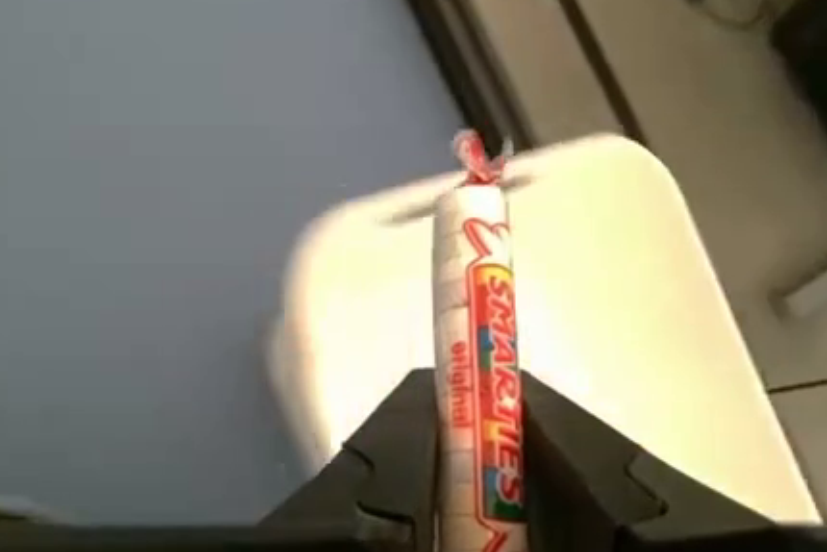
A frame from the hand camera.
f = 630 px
In the wrist camera, up or down from the end effector centerline, how far is the pink-white candy stick seen at <479, 308>? [centimeters] Return JSON. Use signs: + is up.
Answer: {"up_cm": 2.1}
What is the distance between the camera and the pink-white candy stick seen at <479, 308>? [centimeters] Return JSON.
Answer: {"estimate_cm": 9.0}
